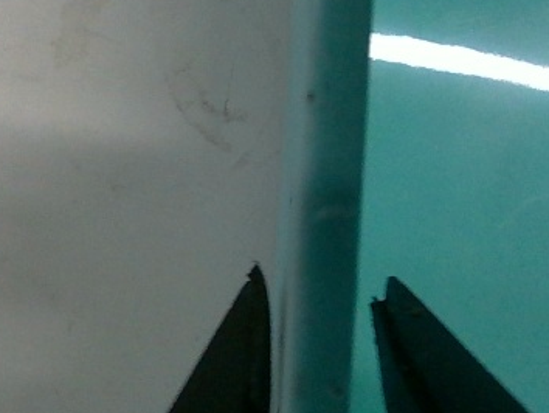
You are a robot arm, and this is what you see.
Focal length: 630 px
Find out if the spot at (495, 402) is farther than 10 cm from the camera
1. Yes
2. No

2

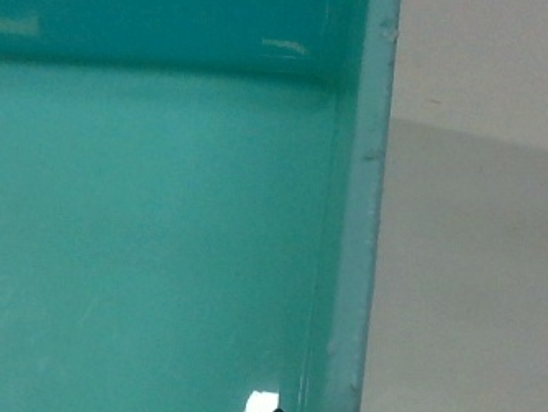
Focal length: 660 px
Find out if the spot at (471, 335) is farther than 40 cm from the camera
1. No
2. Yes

1

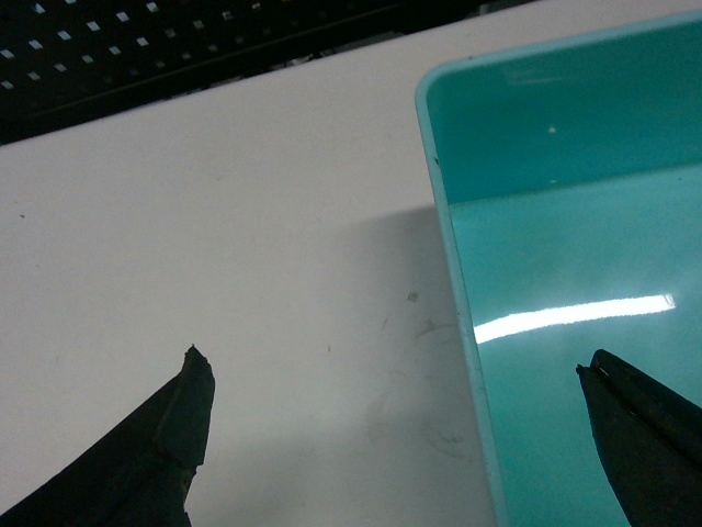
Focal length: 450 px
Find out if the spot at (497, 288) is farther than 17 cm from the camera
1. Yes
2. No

1

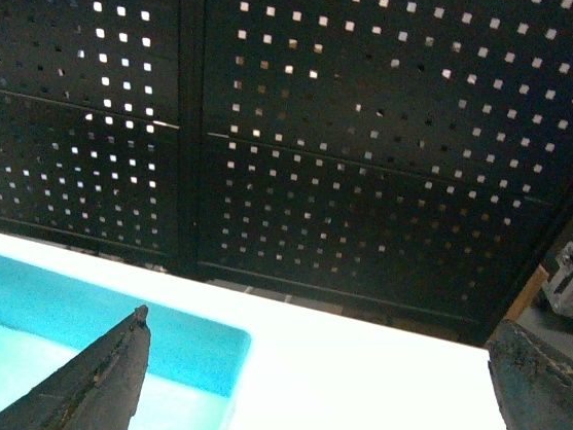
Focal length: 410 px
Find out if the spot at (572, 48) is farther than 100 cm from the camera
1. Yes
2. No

2

